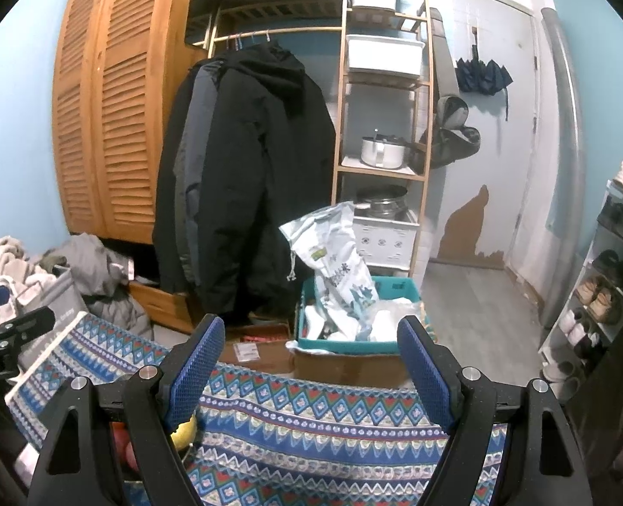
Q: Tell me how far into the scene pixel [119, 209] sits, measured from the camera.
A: About 785 mm
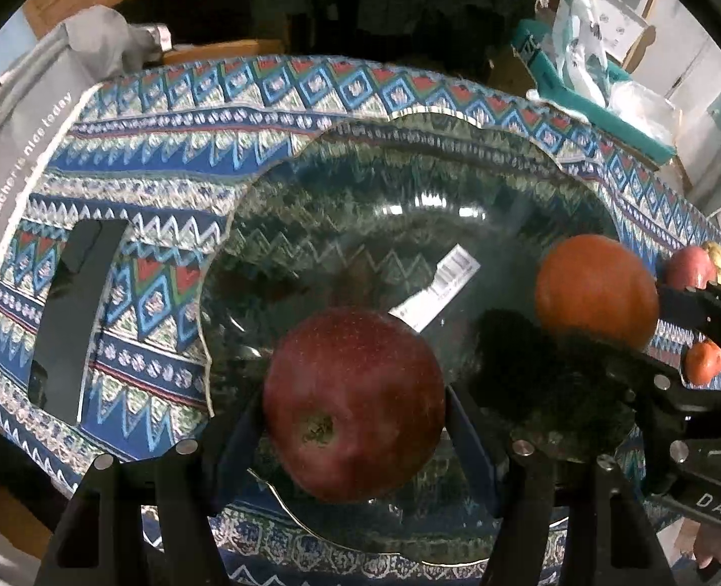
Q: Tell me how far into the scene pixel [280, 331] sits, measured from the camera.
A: About 171 mm
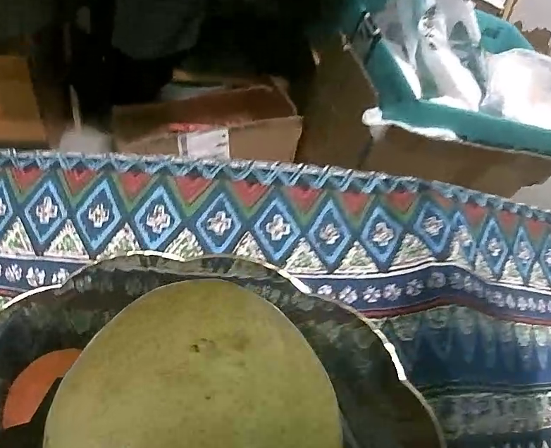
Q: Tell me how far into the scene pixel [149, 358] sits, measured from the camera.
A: About 77 mm
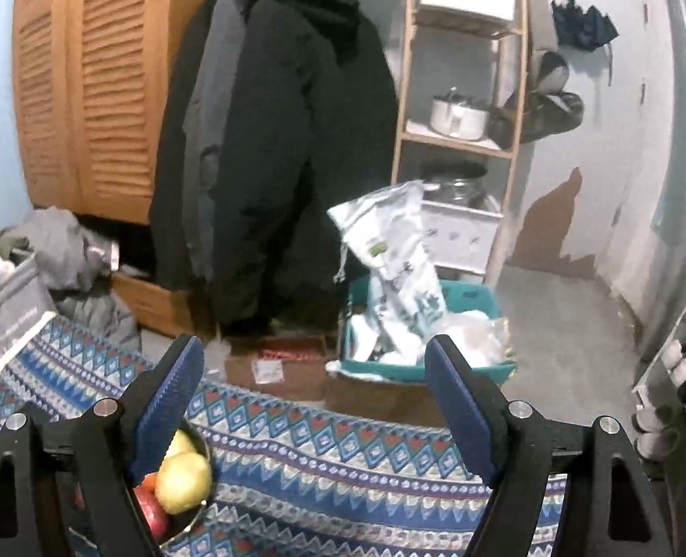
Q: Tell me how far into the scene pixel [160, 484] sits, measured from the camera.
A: About 284 mm
